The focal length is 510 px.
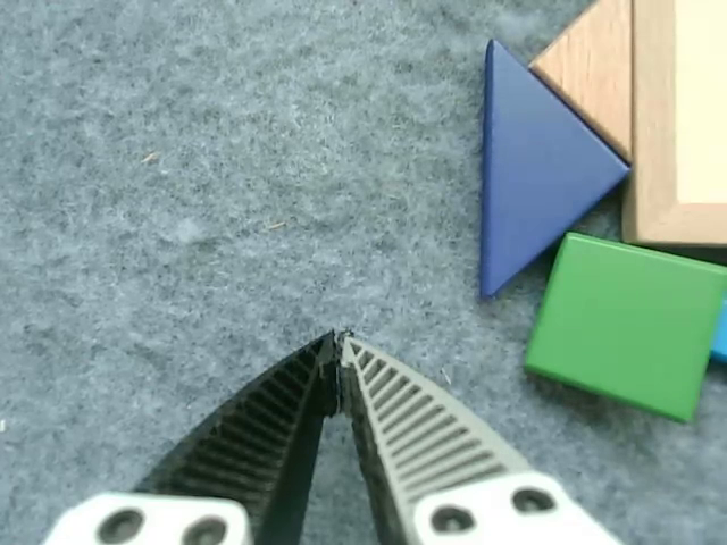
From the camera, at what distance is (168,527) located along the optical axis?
7.0 centimetres

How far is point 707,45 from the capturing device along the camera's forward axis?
0.127m

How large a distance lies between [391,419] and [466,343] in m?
0.042

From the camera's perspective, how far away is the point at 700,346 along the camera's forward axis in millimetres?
110

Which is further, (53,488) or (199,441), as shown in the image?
(53,488)

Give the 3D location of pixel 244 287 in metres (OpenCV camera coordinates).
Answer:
(-0.032, 0.004, 0.137)

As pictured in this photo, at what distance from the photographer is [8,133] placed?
148 mm

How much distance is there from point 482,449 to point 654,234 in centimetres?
7.0

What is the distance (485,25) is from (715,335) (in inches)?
3.75

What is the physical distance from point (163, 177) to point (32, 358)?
0.061 metres

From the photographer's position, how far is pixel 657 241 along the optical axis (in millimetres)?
119

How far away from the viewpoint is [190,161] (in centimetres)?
14.1

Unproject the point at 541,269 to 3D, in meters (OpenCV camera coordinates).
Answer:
(0.045, -0.001, 0.131)

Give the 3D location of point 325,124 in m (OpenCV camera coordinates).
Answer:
(-0.010, -0.040, 0.138)

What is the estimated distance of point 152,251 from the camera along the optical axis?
0.140 metres

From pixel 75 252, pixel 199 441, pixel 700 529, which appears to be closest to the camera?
pixel 199 441

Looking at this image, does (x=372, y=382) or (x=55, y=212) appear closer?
(x=372, y=382)

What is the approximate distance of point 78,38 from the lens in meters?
0.148

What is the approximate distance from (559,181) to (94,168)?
12.4 centimetres

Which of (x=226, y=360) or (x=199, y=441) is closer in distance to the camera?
(x=199, y=441)

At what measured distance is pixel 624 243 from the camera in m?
0.130

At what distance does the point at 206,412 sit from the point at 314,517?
0.039 metres

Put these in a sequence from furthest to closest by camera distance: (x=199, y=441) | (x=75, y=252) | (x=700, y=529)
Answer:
(x=75, y=252), (x=700, y=529), (x=199, y=441)
